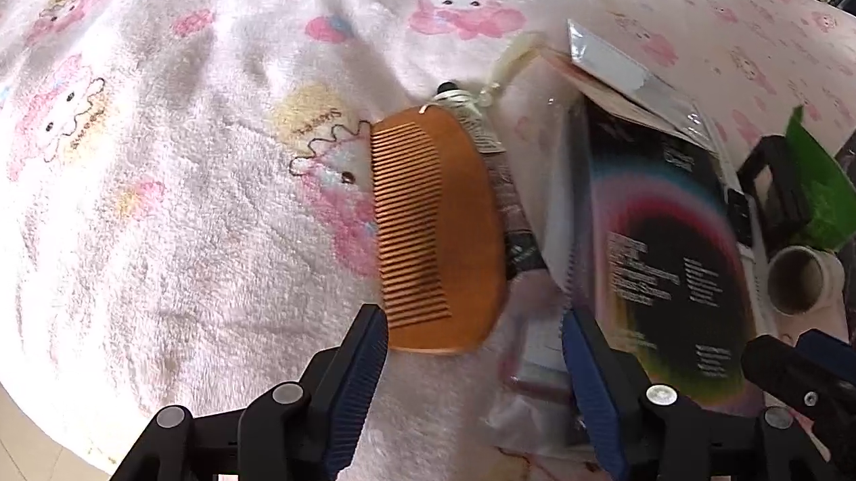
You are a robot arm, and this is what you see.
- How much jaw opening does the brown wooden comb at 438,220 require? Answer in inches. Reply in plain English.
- For the brown wooden comb at 438,220, the width is 2.0 inches.
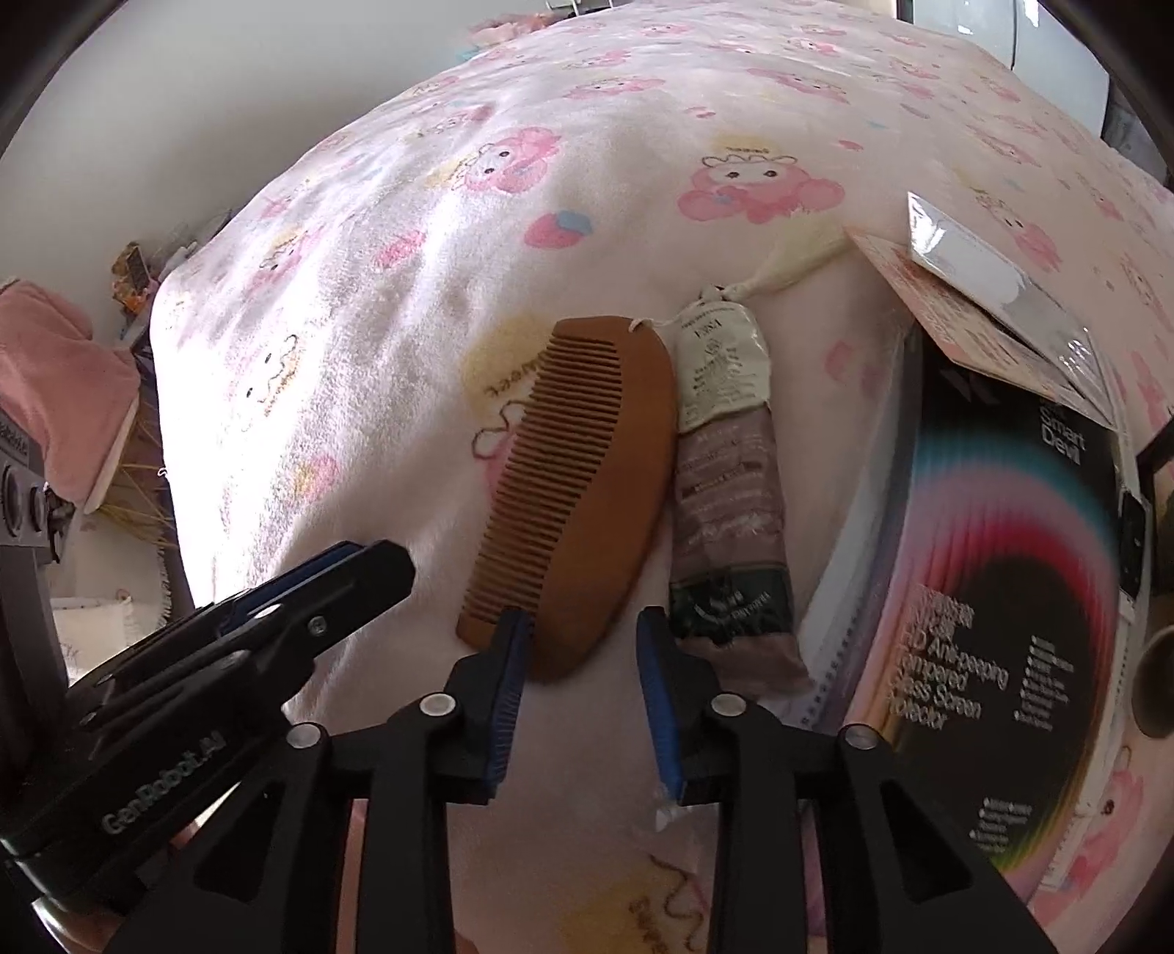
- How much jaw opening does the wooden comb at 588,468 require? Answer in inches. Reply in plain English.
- For the wooden comb at 588,468, the width is 1.9 inches.
